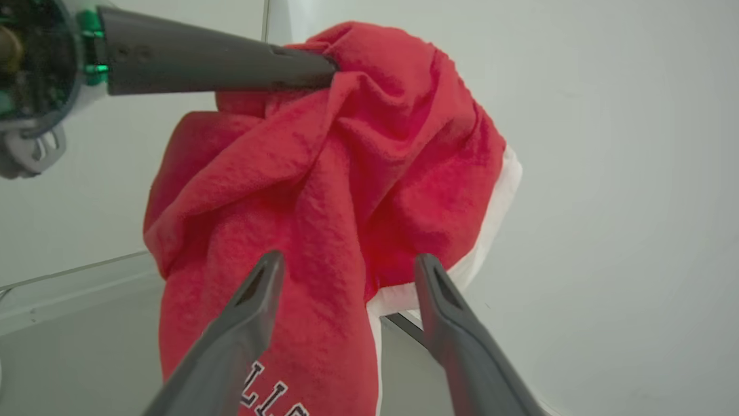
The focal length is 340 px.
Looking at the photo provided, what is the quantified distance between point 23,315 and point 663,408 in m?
1.144

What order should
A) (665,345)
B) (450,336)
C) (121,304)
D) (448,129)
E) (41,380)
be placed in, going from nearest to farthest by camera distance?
(450,336) → (448,129) → (41,380) → (665,345) → (121,304)

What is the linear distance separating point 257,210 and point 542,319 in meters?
0.662

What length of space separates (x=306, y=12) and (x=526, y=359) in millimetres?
1018

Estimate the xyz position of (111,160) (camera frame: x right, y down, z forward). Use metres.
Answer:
(-0.462, -0.087, 0.574)

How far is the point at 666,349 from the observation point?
19.72 inches

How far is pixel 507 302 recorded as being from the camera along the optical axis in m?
0.671

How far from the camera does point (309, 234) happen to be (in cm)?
12.2

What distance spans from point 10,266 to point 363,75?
0.737 metres

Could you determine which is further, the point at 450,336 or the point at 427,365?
the point at 427,365

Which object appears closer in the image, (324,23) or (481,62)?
(481,62)

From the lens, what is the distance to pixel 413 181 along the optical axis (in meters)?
0.143

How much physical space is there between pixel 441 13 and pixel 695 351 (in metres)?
0.717

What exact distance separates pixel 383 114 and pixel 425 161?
0.086 feet

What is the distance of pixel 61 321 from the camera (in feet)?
1.830

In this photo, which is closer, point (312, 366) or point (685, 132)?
point (312, 366)

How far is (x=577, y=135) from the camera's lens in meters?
0.556

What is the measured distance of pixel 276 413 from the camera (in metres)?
0.114

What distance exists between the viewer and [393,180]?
13.3 centimetres

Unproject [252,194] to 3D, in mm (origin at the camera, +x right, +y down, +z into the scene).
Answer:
(-44, -5, 123)

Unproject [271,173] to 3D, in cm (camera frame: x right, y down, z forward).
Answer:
(-3.5, -1.2, 11.8)

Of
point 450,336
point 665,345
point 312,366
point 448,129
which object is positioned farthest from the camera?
point 665,345

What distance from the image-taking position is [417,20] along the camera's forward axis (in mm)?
720
